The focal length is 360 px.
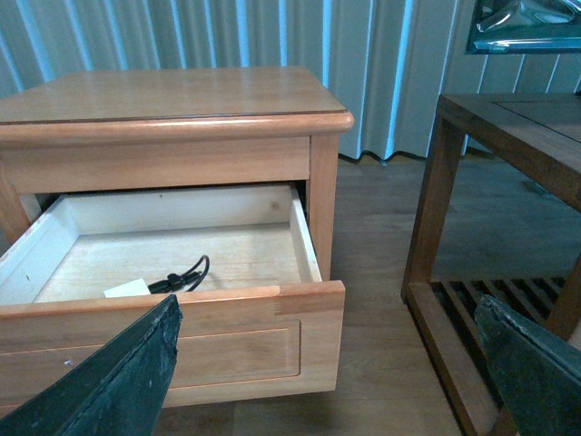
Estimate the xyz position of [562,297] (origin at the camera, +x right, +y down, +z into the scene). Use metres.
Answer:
(0.269, 0.075, 0.355)

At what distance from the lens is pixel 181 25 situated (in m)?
1.336

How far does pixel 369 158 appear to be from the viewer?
1635 mm

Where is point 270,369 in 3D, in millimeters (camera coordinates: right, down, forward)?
(-19, 141, 345)

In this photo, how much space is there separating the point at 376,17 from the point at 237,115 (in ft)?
4.013

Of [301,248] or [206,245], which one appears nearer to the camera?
[301,248]

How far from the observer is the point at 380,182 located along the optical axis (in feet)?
4.653

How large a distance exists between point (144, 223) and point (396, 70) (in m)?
1.252

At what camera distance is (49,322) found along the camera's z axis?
28.9 cm

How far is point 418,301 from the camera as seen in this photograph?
0.782 meters

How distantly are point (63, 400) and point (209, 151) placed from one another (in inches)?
16.37

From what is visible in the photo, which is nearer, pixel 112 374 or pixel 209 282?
pixel 112 374

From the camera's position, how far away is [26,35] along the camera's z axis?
1.215m

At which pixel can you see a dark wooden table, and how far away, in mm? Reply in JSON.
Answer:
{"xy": [508, 136], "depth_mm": 452}

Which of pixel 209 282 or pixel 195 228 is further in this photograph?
pixel 195 228

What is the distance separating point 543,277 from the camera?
85.7 cm

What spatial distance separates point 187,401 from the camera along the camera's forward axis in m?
0.359

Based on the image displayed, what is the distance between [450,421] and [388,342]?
7.12 inches
